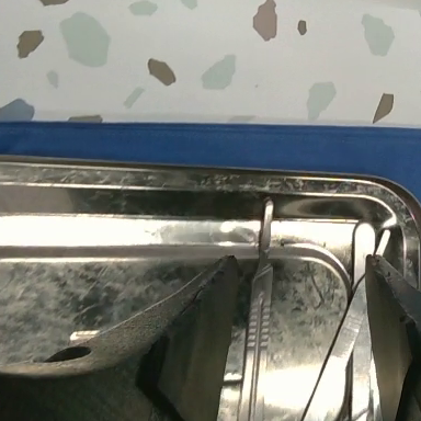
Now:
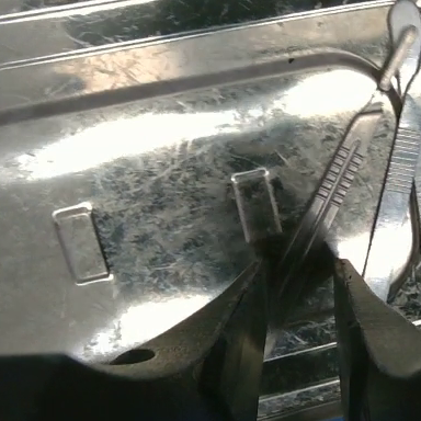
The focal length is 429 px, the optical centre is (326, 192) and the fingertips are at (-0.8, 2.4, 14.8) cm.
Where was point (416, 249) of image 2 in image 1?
[345, 406]
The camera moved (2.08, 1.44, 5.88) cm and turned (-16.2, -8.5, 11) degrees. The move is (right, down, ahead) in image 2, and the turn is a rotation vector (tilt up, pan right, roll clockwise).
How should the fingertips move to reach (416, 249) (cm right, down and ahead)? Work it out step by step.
In image 1: (345, 406)
Lens distortion: small
Corrected for the turn = (345, 406) rotated by (16.2, 8.5, -11) degrees = (432, 261)
Disparity in x = 432 − 416 = 16 px
Pixels from centre = 432 − 326 = 106 px
Depth = (focal length × move right − pixels from centre × move ahead) ÷ disparity = (429 × 2.08 − 106 × 5.88) ÷ 16 = (892.32 − 623.28) ÷ 16 = 269.04 ÷ 16 = 16.8 cm
Right of the camera = (x − centre x) × depth ÷ focal length = (416 − 326) × 16.8 ÷ 429 = 3.5 cm
Down from the camera = (y − centre y) × depth ÷ focal length = (249 − 192) × 16.8 ÷ 429 = 2.2 cm
Offset = (right, down, depth) − fingertips = (3.5, 2.2, 16.8) − (-0.8, 2.4, 14.8) = (4.3, -0.2, 2.0) cm
If I closed now, would that point be between the fingertips? maybe
